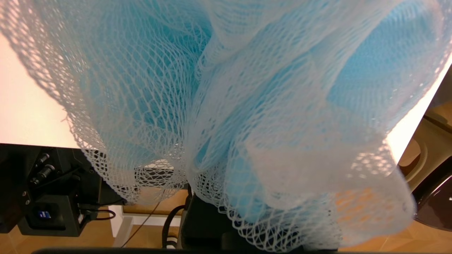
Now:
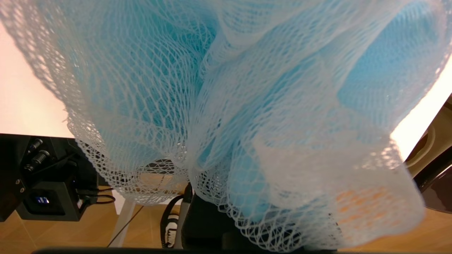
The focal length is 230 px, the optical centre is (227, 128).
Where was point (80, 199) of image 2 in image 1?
[81, 214]
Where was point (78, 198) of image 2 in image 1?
[80, 212]
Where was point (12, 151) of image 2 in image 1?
[21, 164]
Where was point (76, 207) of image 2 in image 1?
[76, 222]
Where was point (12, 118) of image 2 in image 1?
[28, 130]
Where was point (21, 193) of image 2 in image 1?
[26, 205]
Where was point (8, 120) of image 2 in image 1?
[24, 132]
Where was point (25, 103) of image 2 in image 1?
[42, 116]
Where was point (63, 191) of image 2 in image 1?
[65, 205]
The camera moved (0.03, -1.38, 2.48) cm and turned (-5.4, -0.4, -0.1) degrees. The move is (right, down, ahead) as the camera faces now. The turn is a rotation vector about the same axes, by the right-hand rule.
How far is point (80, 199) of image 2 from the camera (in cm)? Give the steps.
Same point in image 1: (81, 214)
Lens distortion: small
Without the rotation = (81, 214) rotated by (5.4, 0.4, 0.1) degrees = (87, 190)
Disparity in y = 190 − 199 = -9 px, too small to triangulate
Estimated depth ≈ 48.7 cm
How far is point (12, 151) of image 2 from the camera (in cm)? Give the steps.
Same point in image 1: (21, 164)
Lens distortion: small
Without the rotation = (21, 164) rotated by (5.4, 0.4, 0.1) degrees = (26, 142)
Disparity in x = 26 − 12 = 14 px
Pixels from centre = 26 − 227 = -201 px
Depth = (focal length × move right − pixels from centre × move ahead) ÷ disparity = (230 × 0.03 − (-201) × 2.48) ÷ 14 = (6.9 − (-498.48)) ÷ 14 = 505.38 ÷ 14 = 36.1 cm
